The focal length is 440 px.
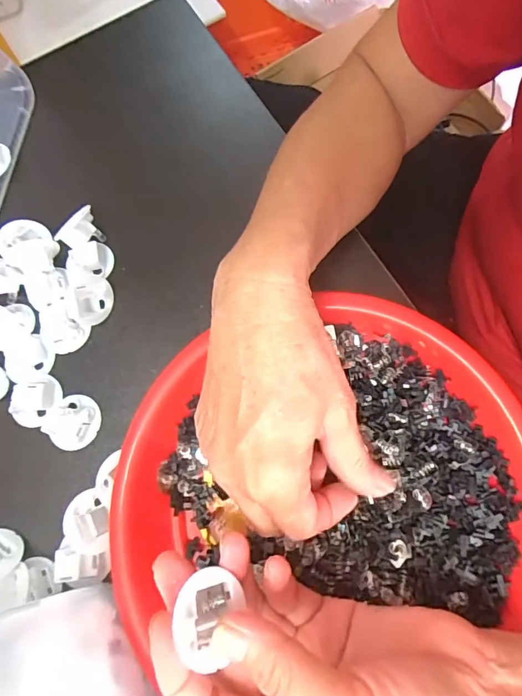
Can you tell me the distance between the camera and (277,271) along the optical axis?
0.197m

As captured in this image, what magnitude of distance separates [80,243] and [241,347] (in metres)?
0.169

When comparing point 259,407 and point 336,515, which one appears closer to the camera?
point 259,407

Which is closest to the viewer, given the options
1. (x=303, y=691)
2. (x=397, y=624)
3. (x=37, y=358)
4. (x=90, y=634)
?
(x=303, y=691)

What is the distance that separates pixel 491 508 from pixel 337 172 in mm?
205

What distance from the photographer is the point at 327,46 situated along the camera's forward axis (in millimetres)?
713

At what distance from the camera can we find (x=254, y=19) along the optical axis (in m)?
1.088

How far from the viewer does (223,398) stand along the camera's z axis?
204mm

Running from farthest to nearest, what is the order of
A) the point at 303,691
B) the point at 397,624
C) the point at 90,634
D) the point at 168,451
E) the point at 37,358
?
the point at 37,358, the point at 168,451, the point at 90,634, the point at 397,624, the point at 303,691

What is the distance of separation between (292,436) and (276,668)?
0.262 ft

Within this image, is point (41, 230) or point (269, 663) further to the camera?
point (41, 230)

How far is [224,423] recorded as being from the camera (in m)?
0.202

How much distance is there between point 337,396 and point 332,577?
10.5 cm

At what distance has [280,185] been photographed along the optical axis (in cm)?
23.1

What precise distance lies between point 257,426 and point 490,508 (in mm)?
147

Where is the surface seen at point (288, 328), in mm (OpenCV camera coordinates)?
(13, -10, 193)

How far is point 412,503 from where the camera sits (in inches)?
9.58

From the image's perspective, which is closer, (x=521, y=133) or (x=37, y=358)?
(x=521, y=133)

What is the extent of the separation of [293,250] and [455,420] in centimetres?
14.3

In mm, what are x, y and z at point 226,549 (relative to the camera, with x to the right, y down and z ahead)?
(-14, 85, 204)

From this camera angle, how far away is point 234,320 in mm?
200

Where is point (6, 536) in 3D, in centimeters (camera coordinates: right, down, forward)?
(-14.9, 10.7, 28.5)

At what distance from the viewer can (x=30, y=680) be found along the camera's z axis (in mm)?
218
